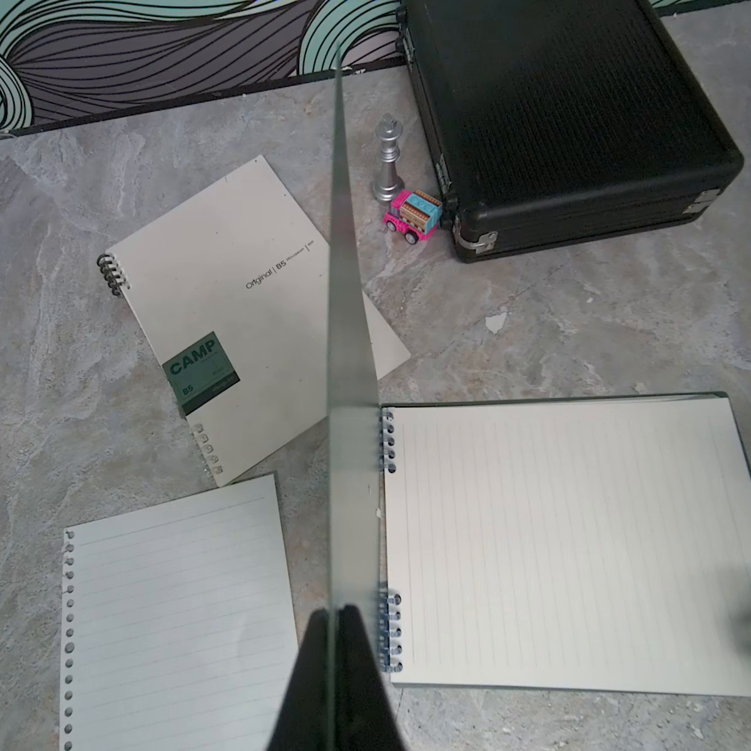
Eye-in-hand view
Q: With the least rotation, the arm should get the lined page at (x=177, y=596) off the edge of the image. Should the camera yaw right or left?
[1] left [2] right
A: 2
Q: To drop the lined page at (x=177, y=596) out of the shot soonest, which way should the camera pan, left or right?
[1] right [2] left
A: 1
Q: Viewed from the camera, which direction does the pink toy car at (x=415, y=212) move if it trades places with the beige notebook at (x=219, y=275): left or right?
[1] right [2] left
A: 2
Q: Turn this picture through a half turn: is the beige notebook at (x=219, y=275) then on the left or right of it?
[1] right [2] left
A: 1
